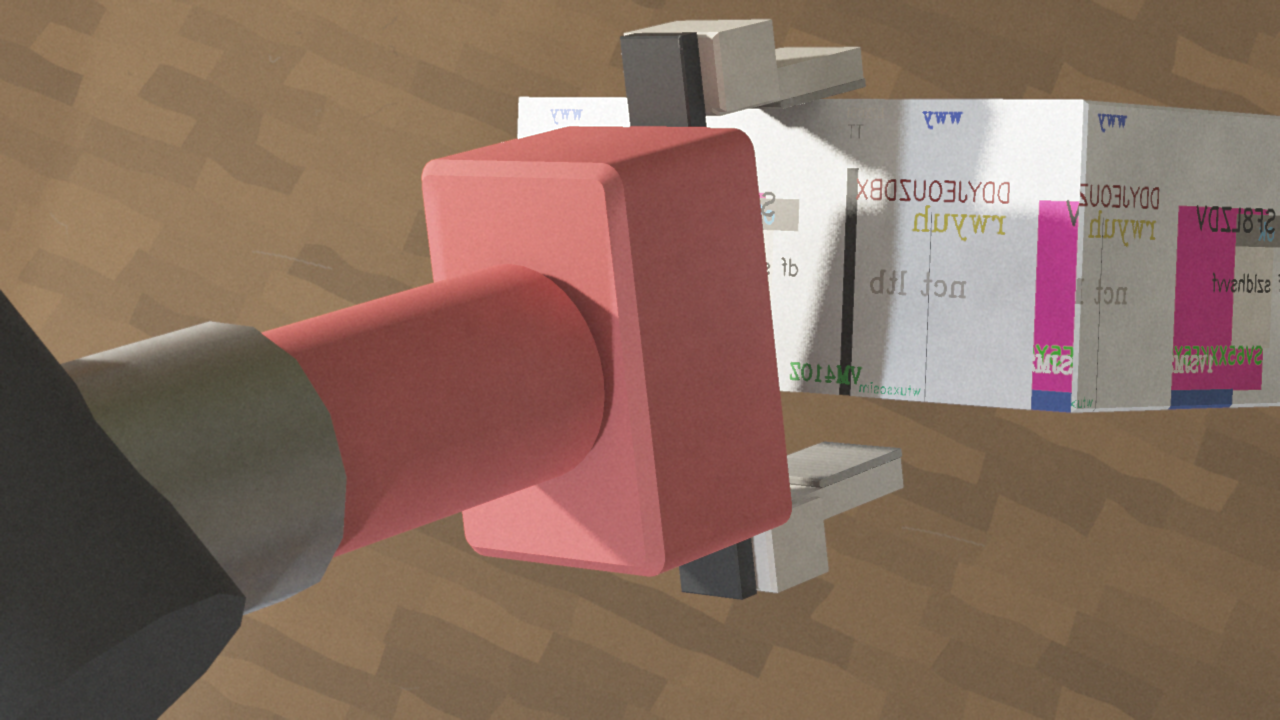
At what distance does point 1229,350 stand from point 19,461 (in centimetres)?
29.5

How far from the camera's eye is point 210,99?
1.795 m

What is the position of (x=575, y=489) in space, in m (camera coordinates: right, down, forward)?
(-0.013, 0.027, 0.729)

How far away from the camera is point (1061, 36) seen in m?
1.802

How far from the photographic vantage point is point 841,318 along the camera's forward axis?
2.539 ft

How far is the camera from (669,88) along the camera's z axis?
0.751 metres

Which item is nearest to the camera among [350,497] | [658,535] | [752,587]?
[350,497]

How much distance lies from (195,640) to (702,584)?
0.181 m

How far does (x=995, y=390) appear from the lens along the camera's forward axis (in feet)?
2.448

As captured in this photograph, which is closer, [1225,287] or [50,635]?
[50,635]

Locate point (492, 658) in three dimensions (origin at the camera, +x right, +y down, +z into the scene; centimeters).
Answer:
(-7.2, 14.5, 172.0)

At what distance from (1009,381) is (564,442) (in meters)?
0.100

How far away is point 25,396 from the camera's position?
1.993 ft

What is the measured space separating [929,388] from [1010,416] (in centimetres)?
100.0

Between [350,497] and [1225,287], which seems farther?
[1225,287]

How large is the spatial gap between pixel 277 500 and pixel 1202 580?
1.141 meters

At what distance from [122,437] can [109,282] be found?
3.808 feet

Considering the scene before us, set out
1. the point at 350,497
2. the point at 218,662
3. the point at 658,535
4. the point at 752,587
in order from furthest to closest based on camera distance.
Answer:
the point at 218,662 > the point at 752,587 > the point at 658,535 > the point at 350,497

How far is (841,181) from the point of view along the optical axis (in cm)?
77.4

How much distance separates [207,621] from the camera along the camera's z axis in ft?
2.019

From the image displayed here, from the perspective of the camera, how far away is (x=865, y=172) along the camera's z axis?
0.769m

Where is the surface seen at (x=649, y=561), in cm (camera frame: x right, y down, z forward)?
(0.2, 4.1, 72.1)

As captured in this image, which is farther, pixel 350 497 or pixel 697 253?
pixel 697 253
